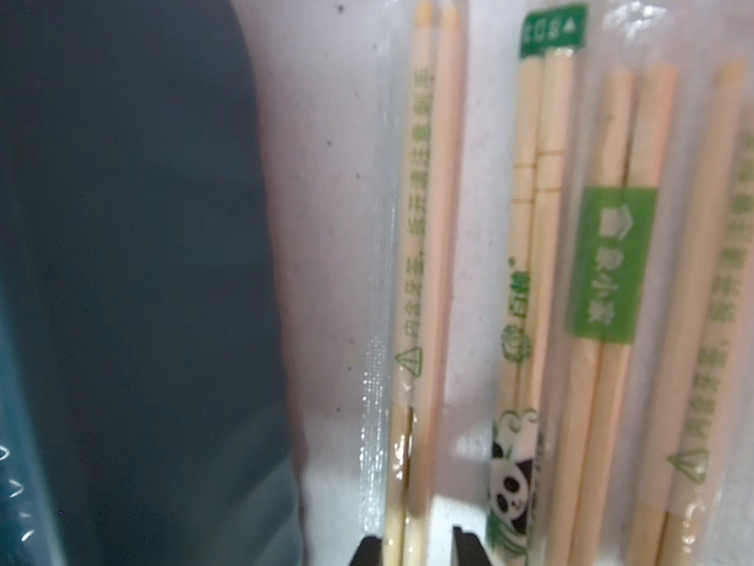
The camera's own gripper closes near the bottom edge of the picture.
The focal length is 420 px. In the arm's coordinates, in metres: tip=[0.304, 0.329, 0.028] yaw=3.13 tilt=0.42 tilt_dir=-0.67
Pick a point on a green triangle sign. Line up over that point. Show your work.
Green triangle sign: at (687, 461)
Going straight down, the gripper lands at: (442, 523)
Gap right in the picture ~ 0.052 m
Gap up in the picture ~ 0.027 m
Picture right, in the arm's axes = (cos(yaw), sin(yaw)) = (cos(3.13), sin(3.13)) = (-1.000, 0.012)
Picture up, in the arm's axes = (-sin(yaw), cos(yaw)) = (-0.012, -1.000)
Move = gap right * picture right + gap up * picture up = 0.052 * (-1.000, 0.012) + 0.027 * (-0.012, -1.000) = (-0.052, -0.026) m
Target = tip + move = (0.304, 0.329) + (-0.052, -0.026) = (0.252, 0.303) m
Distance to move = sqrt((-0.052)**2 + (-0.026)**2) = 0.058 m
Lined up before moving (within 0.02 m)? 0.058 >= 0.02, so no
